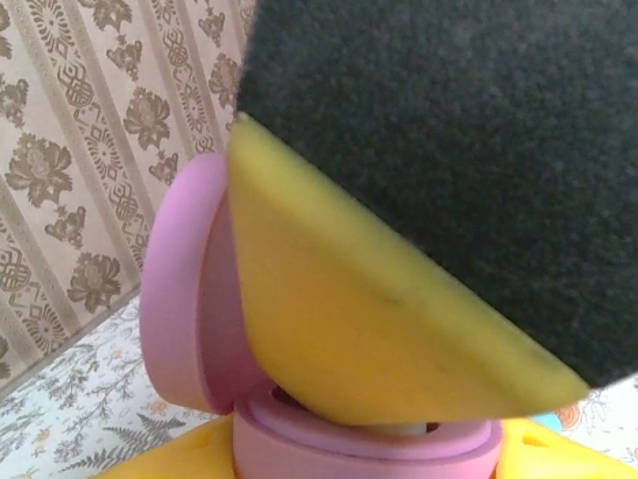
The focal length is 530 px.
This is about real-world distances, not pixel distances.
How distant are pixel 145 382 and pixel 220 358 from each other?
457 mm

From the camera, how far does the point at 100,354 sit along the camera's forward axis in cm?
53.4

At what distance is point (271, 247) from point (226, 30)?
2.412 ft

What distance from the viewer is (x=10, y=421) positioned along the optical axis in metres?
0.47

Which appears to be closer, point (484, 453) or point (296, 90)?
point (296, 90)

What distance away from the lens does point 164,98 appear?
0.65m

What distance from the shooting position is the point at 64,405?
1.576 feet

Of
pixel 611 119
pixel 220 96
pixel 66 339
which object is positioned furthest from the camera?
pixel 220 96

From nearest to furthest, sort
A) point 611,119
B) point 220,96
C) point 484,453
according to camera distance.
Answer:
point 611,119 < point 484,453 < point 220,96

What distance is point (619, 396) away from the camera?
1.260 ft

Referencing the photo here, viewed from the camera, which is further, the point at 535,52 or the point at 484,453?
the point at 484,453

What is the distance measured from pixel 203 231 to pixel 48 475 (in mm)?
443

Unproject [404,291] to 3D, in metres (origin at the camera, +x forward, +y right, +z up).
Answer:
(0.041, 0.007, -0.004)

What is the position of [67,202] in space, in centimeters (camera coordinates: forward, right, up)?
(56.9, -26.0, 3.8)

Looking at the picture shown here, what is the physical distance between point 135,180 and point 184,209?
60.3cm

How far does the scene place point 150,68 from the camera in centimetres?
62.8

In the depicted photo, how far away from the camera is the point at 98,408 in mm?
470

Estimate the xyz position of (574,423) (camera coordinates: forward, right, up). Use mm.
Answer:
(372, 187, -135)

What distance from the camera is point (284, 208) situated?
4.2 cm

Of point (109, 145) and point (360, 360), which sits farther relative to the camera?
point (109, 145)

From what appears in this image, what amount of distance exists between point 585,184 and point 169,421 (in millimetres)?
460

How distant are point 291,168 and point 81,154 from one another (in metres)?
0.59

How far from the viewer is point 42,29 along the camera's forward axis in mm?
522
